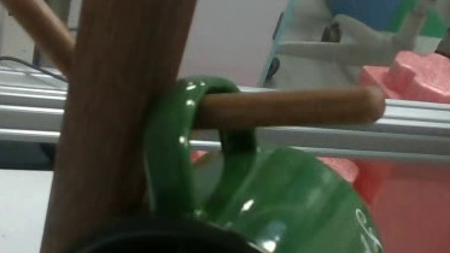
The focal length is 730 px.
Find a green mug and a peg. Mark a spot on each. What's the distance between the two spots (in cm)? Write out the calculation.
Green mug: pixel (294, 228), depth ≈ 18.9 cm
Peg: pixel (294, 109), depth ≈ 17.9 cm
Difference across the image ≈ 3.0 cm
Depth difference = 18.9 - 17.9 = 1.0 cm
Distance = √(difference across the image² + depth difference²) = √(3.0² + 1.0²) = 3.2 cm
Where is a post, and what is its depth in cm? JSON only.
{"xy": [114, 96], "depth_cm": 19.5}
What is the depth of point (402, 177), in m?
1.102
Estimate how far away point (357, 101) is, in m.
0.171
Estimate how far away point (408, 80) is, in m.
1.075
